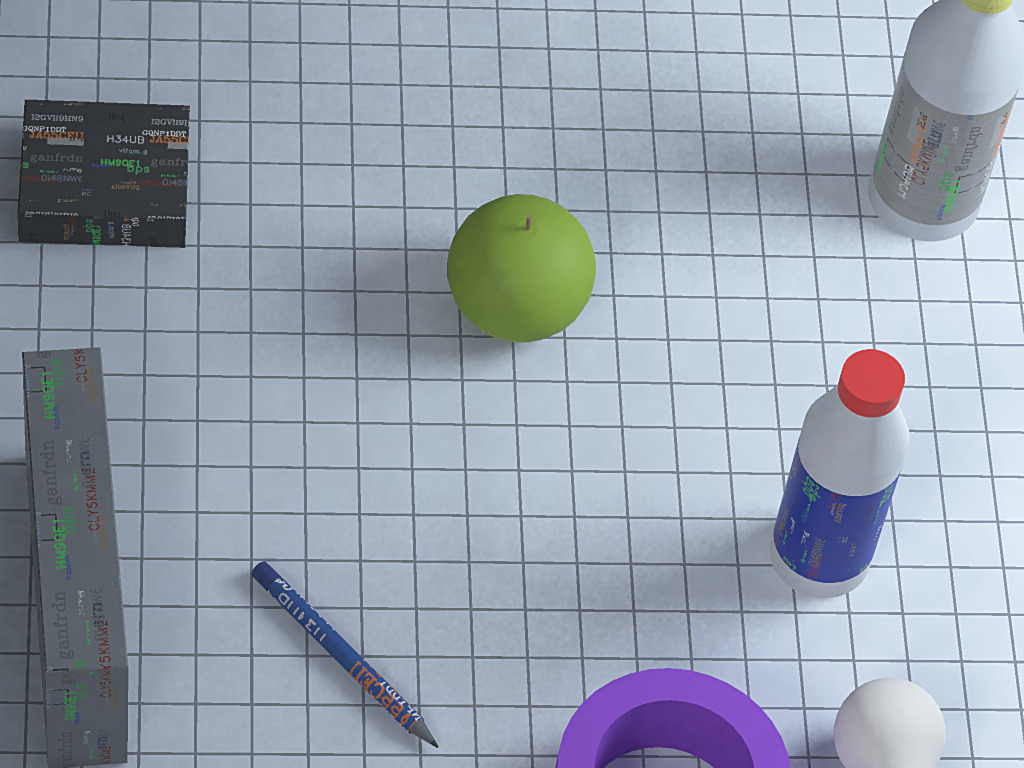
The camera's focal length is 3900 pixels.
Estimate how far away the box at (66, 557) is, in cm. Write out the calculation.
True size ≈ 4.0 cm
Edge pixels: (33, 560), (118, 554)
Size in the image = √((118 − 33)² + (560 − 554)²) = 85 px
Distance from the camera = focal length × true size / size in the image = 3900 × 4.0 / 85 = 183.5 cm
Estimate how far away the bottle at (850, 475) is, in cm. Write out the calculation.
True size ≈ 5.1 cm
Edge pixels: (793, 457), (894, 489)
Size in the image = √((894 − 793)² + (489 − 457)²) = 106 px
Distance from the camera = focal length × true size / size in the image = 3900 × 5.1 / 106 = 187.6 cm
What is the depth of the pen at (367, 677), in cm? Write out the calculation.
True size ≈ 13.0 cm
Edge pixels: (256, 565), (437, 747)
Size in the image = √((437 − 256)² + (747 − 565)²) = 257 px
Distance from the camera = focal length × true size / size in the image = 3900 × 13.0 / 257 = 197.3 cm
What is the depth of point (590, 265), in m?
1.985
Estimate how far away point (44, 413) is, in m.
1.855
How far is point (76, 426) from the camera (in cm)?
185.2
